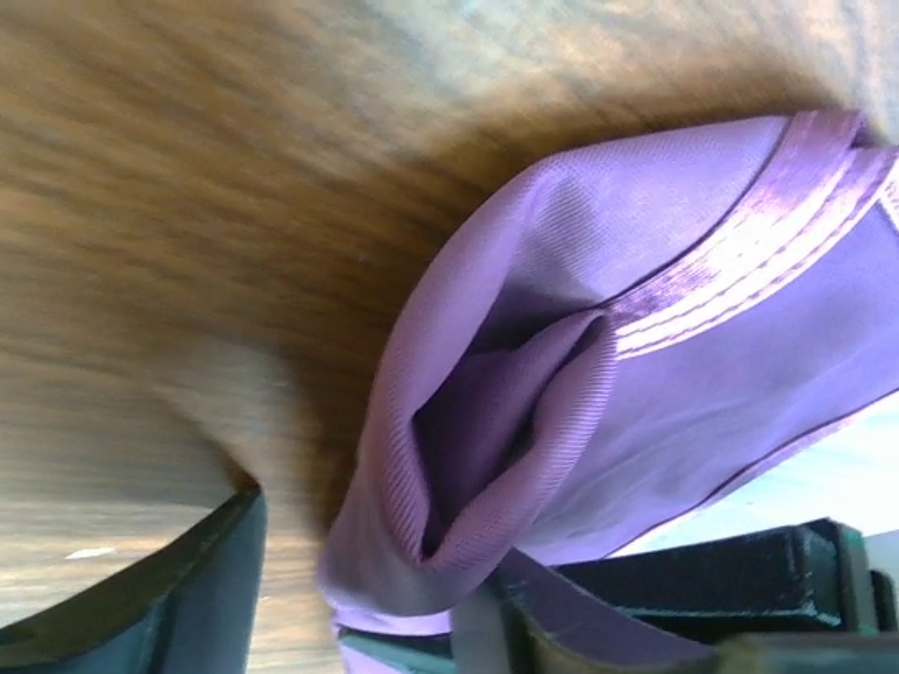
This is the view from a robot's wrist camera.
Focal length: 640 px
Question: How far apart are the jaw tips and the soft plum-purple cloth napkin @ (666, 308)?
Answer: 79 mm.

